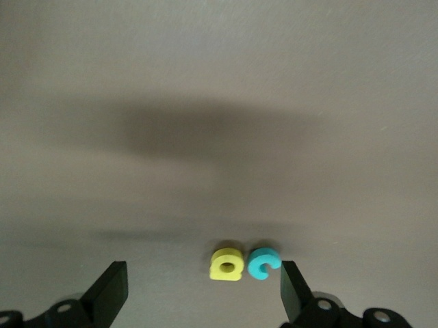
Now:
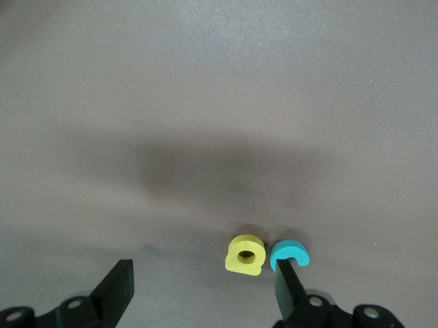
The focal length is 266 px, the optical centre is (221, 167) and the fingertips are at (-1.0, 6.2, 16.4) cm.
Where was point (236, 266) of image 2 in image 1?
[218, 275]
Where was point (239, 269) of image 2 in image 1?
[221, 277]
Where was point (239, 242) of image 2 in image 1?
[220, 256]
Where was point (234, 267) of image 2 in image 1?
[217, 276]
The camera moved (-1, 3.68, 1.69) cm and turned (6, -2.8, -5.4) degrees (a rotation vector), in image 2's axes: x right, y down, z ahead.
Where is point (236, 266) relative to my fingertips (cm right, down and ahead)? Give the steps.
Same point in image 1: (218, 275)
Lens distortion: small
Without the rotation = (218, 275) rotated by (-6, 2.8, 5.4) degrees = (219, 309)
Parallax in y = 309 - 266 = 43 px
Pixels from centre = 309 - 167 = 142 px
Depth = (focal length · move down - pixels from centre · move ahead) / parallax = (266 · 3.68 - 142 · 1.69) / 43 = (978.88 - 239.98) / 43 = 738.9 / 43 = 17.2 cm
Right of the camera = (x - centre x) · depth / focal length = (236 - 221) · 17.2 / 266 = 1.0 cm
Down from the camera = (y - centre y) · depth / focal length = (266 - 167) · 17.2 / 266 = 6.4 cm
Offset = (right, down, depth) - fingertips = (1.0, 6.4, 17.2) - (-1.0, 6.2, 16.4) = (2.0, 0.2, 0.8) cm
Between the fingers? maybe
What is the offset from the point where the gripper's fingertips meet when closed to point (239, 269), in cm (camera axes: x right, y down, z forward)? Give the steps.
Same point in image 1: (221, 277)
Lens distortion: small
Without the rotation = (221, 277) rotated by (-6, 2.8, 5.4) degrees = (222, 311)
Parallax in y = 311 - 269 = 42 px
Pixels from centre = 311 - 167 = 144 px
Depth = (focal length · move down - pixels from centre · move ahead) / parallax = (266 · 3.68 - 144 · 1.69) / 42 = (978.88 - 243.36) / 42 = 735.52 / 42 = 17.5 cm
Right of the camera = (x - centre x) · depth / focal length = (239 - 221) · 17.5 / 266 = 1.2 cm
Down from the camera = (y - centre y) · depth / focal length = (269 - 167) · 17.5 / 266 = 6.7 cm
Offset = (right, down, depth) - fingertips = (1.2, 6.7, 17.5) - (-1.0, 6.2, 16.4) = (2.2, 0.5, 1.1) cm
Between the fingers? maybe
